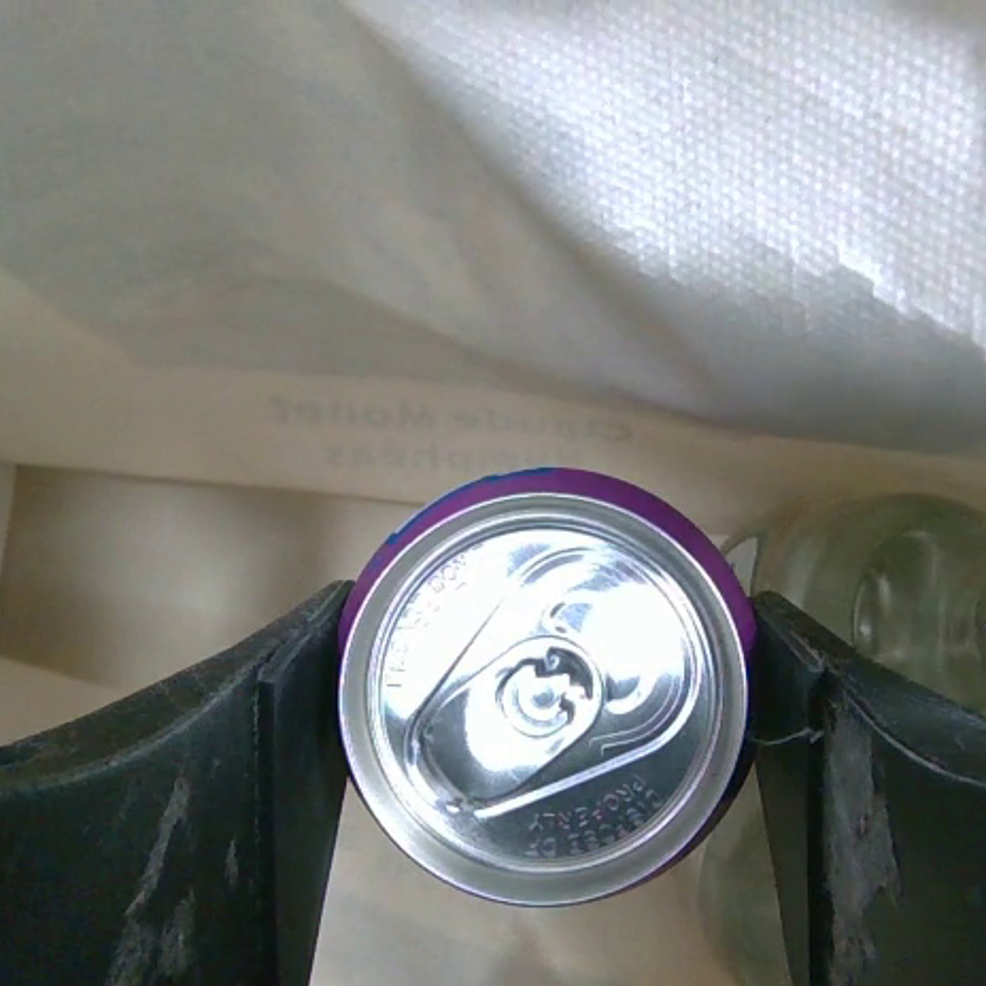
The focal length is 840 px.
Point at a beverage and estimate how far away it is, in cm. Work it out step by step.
Position in the image: (549, 632)
Opposite edges: (537, 904), (554, 471)
Apparent size = sqrt((554 - 537)**2 + (904 - 471)**2) = 433 px
True size ~ 5.8 cm
Distance = focal length * true size / apparent size = 840 * 5.8 / 433 = 11.3 cm
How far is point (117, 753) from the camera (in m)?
0.071
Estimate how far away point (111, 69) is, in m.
0.115
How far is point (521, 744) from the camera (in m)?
0.114
